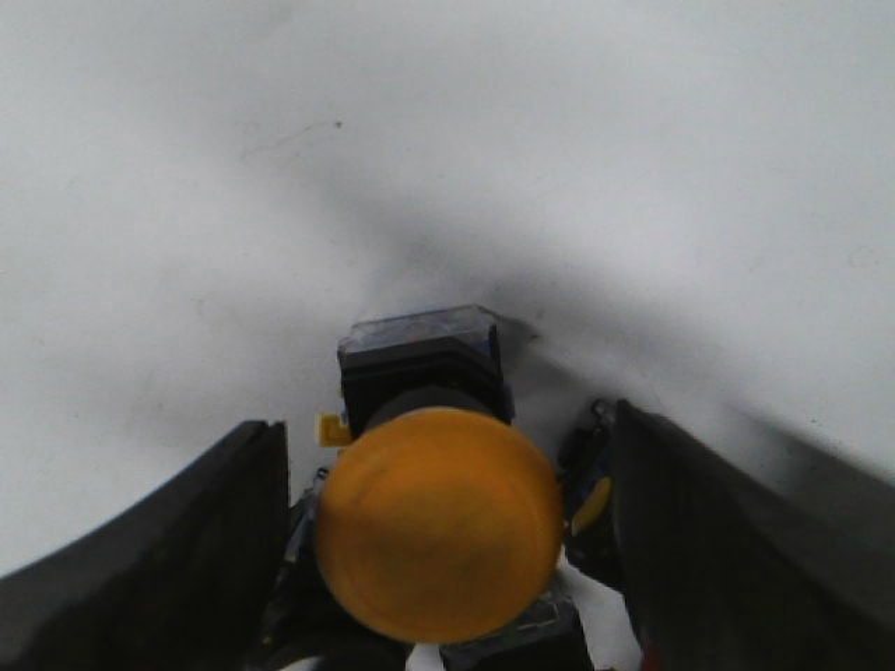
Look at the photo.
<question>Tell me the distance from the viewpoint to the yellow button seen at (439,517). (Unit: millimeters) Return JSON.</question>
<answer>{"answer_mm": 102}</answer>
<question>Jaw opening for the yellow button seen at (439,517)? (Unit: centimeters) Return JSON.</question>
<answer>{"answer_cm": 3.7}</answer>
